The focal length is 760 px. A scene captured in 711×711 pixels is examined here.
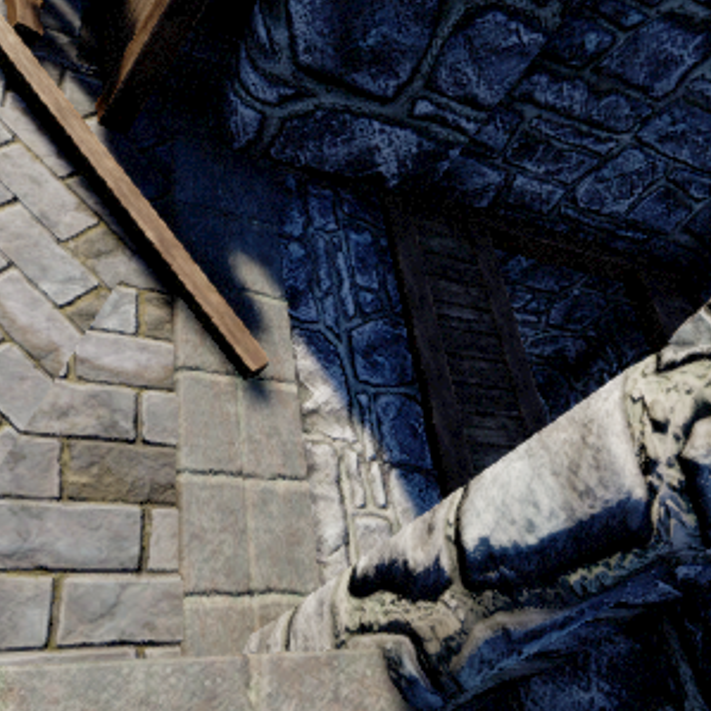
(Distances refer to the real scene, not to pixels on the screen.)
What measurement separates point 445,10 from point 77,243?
224 centimetres

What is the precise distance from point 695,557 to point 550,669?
69 cm

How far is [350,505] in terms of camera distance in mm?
3727

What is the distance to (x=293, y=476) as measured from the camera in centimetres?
356

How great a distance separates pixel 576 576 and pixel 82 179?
3314 mm

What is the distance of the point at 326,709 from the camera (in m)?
2.01

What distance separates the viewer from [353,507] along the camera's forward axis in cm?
373

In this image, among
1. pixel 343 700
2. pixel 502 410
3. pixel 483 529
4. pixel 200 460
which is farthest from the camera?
pixel 502 410

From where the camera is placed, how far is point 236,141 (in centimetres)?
454

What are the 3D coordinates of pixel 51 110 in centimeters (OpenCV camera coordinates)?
(-156, -125, 394)

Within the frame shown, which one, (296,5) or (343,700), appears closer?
(343,700)

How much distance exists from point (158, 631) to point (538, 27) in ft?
11.7

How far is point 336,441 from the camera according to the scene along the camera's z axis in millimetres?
3897

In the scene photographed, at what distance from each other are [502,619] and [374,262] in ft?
10.6

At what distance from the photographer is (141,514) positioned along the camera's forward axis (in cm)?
315

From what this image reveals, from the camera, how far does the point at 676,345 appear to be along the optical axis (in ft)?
4.91

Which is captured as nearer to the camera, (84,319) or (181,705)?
(181,705)

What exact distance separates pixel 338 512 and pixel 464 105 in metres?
2.52

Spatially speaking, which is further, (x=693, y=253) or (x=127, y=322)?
(x=693, y=253)

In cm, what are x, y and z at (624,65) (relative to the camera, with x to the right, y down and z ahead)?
(164, -177, 463)

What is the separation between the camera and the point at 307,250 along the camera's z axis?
14.9ft

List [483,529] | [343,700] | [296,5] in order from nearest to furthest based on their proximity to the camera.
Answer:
[483,529], [343,700], [296,5]

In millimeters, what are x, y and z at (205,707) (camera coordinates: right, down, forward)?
(-368, 869, 1876)
